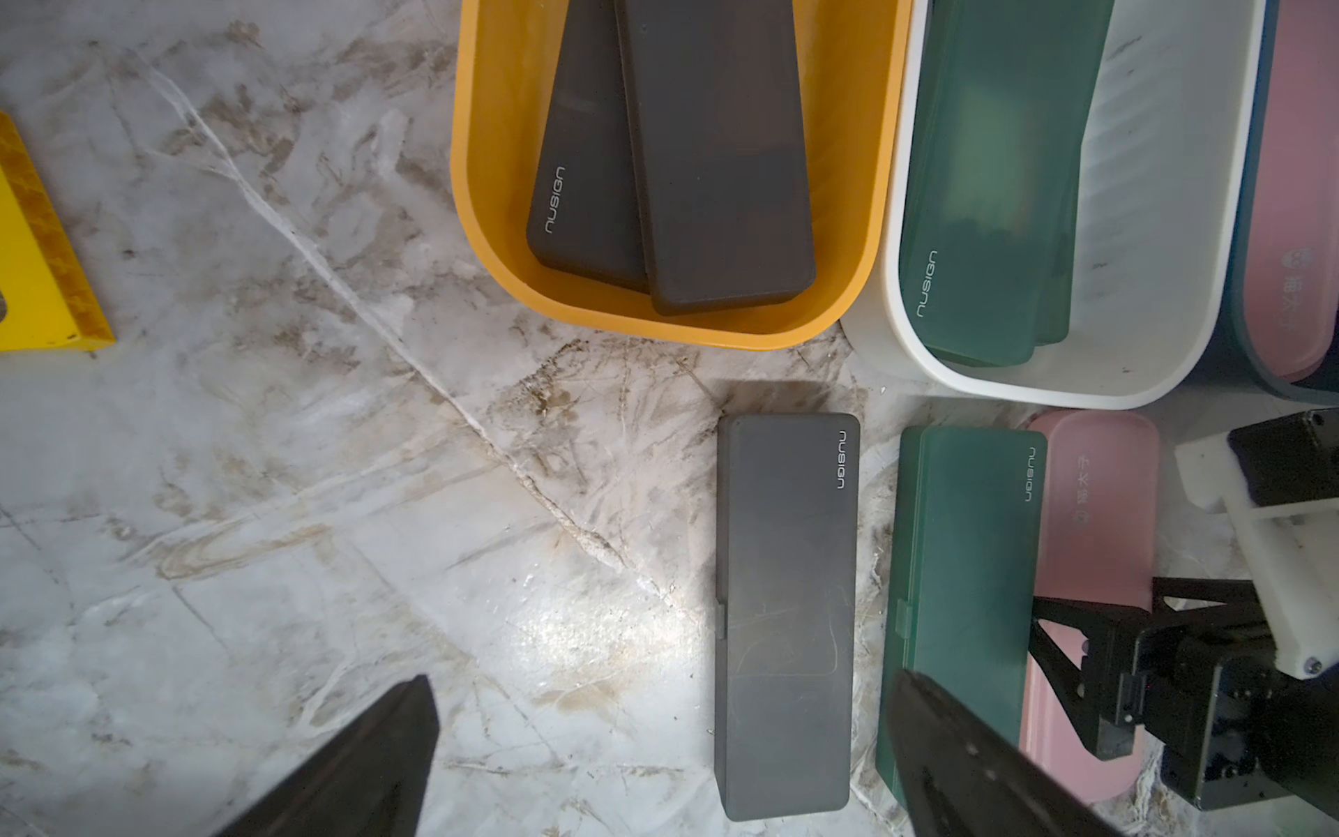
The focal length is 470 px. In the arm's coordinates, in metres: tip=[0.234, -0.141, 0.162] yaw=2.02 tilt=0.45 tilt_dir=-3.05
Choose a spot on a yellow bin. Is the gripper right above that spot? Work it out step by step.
Yellow bin: at (848, 36)
Spot straight below the gripper: (613, 525)
Error right in the picture ≈ 0.106 m
Error up in the picture ≈ 0.213 m
Picture right, in the arm's axes = (cos(yaw), sin(yaw)) = (cos(2.02), sin(2.02)) = (-0.434, 0.901)
Picture up, in the arm's axes = (-sin(yaw), cos(yaw)) = (-0.901, -0.434)
Move = error right · picture right + error up · picture up = 0.106 · (-0.434, 0.901) + 0.213 · (-0.901, -0.434) = (-0.238, 0.003) m
Target = tip + move = (0.234, -0.141) + (-0.238, 0.003) = (-0.004, -0.138) m
Distance to move = √((-0.238)² + 0.003²) = 0.238 m
Lined up (within 0.02 m)? 0.238 ≥ 0.02, so no
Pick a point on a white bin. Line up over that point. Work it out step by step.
White bin: at (1169, 120)
Spot straight below the gripper: (613, 525)
Error right in the picture ≈ 0.264 m
Error up in the picture ≈ 0.185 m
Picture right, in the arm's axes = (cos(yaw), sin(yaw)) = (cos(2.02), sin(2.02)) = (-0.434, 0.901)
Picture up, in the arm's axes = (-sin(yaw), cos(yaw)) = (-0.901, -0.434)
Move = error right · picture right + error up · picture up = 0.264 · (-0.434, 0.901) + 0.185 · (-0.901, -0.434) = (-0.281, 0.158) m
Target = tip + move = (0.234, -0.141) + (-0.281, 0.158) = (-0.047, 0.017) m
Distance to move = √((-0.281)² + 0.158²) = 0.322 m
Lined up already (within 0.02 m)? 0.322 ≥ 0.02, so no
